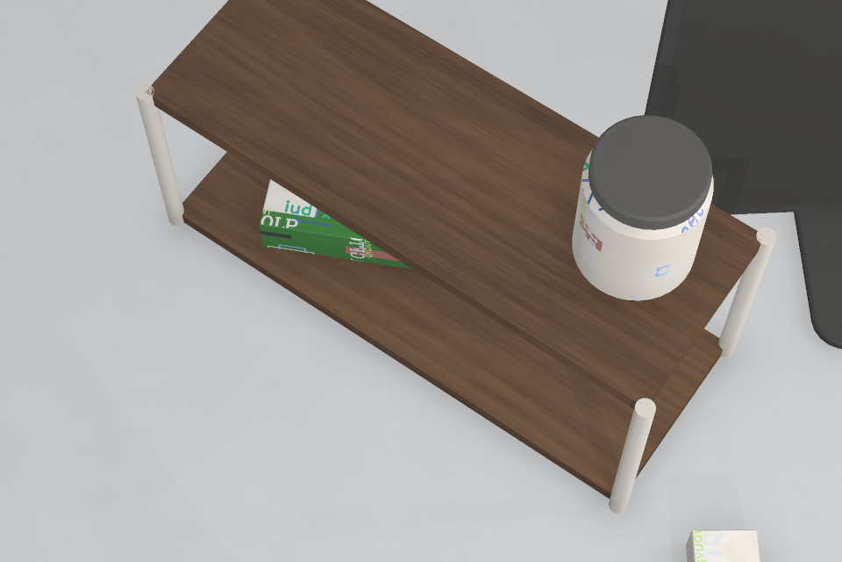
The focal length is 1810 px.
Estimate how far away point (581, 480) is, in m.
1.37
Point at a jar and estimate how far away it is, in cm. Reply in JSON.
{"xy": [642, 207], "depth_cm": 112.7}
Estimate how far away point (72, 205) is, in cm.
147.6
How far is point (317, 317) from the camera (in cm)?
143.1
